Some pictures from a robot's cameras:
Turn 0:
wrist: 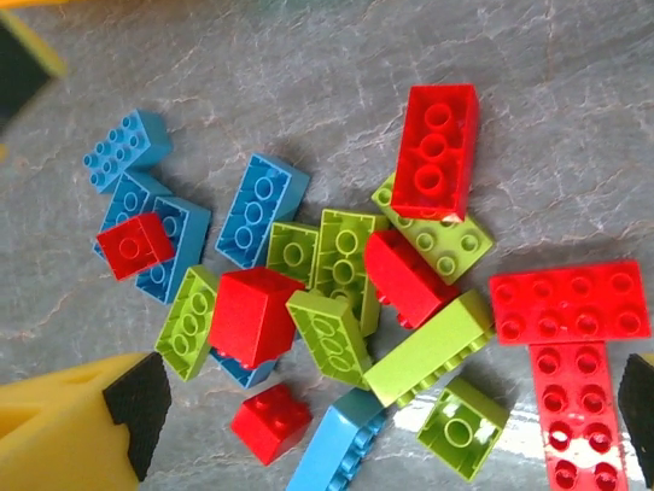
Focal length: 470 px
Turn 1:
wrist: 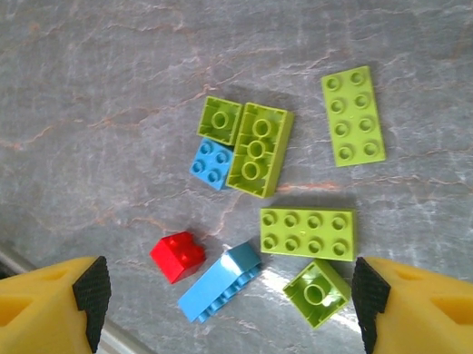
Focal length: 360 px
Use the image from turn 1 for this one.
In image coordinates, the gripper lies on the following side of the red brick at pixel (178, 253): right.
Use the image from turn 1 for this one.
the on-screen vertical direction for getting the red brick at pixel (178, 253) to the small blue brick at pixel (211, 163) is up
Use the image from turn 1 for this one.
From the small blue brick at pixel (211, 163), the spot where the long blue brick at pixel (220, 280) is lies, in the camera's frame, 7 mm to the right, 83 mm down and 23 mm back.
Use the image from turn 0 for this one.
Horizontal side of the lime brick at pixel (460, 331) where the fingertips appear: left
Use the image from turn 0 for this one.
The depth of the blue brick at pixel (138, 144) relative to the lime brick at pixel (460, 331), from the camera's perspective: farther.
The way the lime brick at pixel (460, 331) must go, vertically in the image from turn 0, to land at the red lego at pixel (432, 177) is up.
